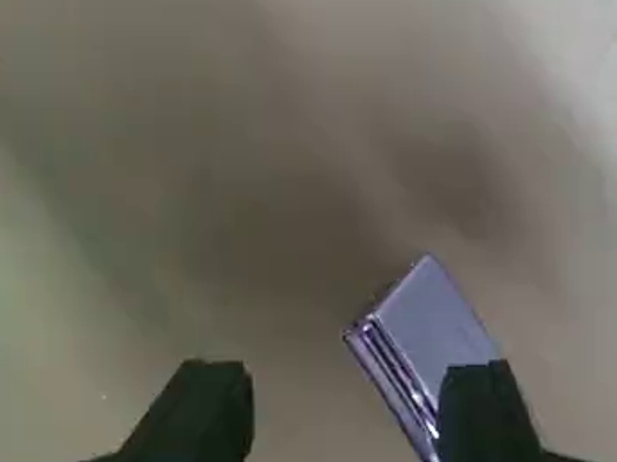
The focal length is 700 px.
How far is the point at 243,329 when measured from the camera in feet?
1.109

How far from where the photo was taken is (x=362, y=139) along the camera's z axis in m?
0.296

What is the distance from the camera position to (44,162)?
0.360 metres

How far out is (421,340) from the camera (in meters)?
0.225

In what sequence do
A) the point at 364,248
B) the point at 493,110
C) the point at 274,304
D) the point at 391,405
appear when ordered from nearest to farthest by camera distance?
the point at 391,405 < the point at 493,110 < the point at 364,248 < the point at 274,304

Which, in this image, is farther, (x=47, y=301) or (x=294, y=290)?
(x=47, y=301)

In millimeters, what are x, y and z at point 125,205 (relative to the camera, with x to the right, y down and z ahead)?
(-88, -13, 348)

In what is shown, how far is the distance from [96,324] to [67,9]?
0.155 m

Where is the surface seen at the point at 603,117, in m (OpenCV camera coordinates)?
(0.115, -0.044, 0.258)

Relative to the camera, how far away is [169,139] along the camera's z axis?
331 millimetres

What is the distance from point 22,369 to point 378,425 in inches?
7.72

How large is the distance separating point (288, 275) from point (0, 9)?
0.635 feet

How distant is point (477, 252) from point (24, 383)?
0.255 m

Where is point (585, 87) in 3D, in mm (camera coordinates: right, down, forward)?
(108, -56, 258)

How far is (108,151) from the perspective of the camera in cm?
34.5

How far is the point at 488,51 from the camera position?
26.8 centimetres

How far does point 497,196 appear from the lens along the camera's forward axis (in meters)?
0.280

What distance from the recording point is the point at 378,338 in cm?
21.1

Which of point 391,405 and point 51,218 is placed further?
point 51,218

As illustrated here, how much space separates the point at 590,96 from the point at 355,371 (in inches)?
6.24

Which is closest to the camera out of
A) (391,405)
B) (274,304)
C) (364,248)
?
(391,405)

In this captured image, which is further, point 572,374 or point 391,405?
point 572,374
